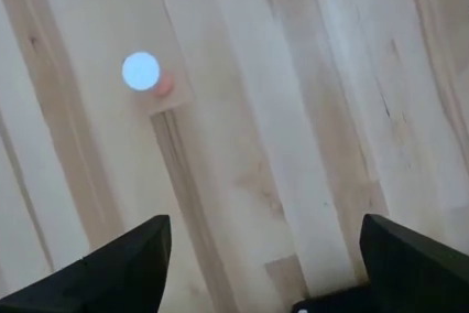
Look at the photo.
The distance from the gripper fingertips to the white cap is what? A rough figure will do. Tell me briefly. Looks like 18 centimeters.
